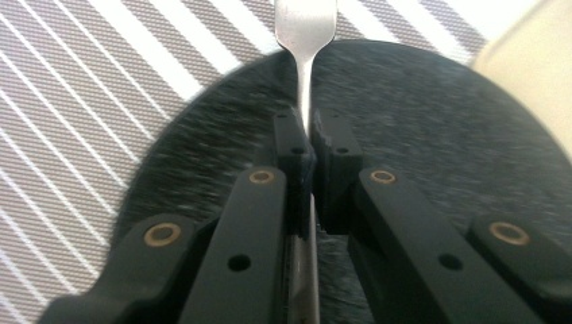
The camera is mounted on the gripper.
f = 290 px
The depth of the metal fork near (305, 41) is 0.112 m.
The depth of the point at (14, 54) is 0.147 m.
The depth of the point at (146, 123) is 0.146 m.
The depth of the point at (391, 162) is 0.134 m.
The depth of the point at (425, 88) is 0.130 m.
The depth of the point at (521, 289) is 0.051 m.
The camera is separated from the point at (174, 91) by 0.147 m.
